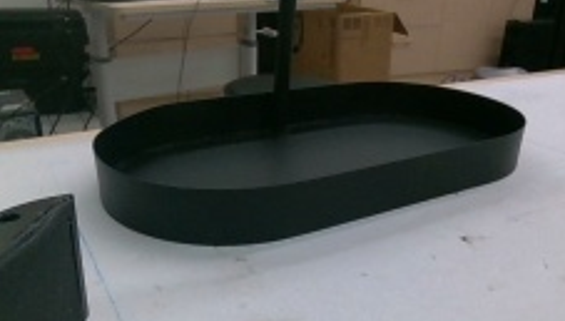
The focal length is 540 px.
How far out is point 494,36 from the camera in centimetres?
359.0

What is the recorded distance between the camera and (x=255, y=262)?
25.2cm

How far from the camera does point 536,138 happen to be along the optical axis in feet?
1.43

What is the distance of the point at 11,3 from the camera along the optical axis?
2.85m

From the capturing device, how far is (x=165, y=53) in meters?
1.92

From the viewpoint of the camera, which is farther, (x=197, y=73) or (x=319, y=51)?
(x=319, y=51)

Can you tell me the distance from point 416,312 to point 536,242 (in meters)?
0.10

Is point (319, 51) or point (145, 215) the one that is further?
point (319, 51)

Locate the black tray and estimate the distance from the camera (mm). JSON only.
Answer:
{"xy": [314, 158], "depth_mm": 380}

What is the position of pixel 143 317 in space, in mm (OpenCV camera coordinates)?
(-56, 63, 213)

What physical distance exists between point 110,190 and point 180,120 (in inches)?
4.61

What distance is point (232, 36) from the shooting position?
2.19 metres

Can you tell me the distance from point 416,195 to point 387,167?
3.4 cm

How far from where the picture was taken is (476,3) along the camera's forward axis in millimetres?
3433

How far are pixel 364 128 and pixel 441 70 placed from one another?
3.23 metres

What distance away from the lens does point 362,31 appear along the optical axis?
2428mm

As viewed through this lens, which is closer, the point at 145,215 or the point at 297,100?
the point at 145,215

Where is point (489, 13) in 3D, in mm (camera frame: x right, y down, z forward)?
(1330, -942, 3511)
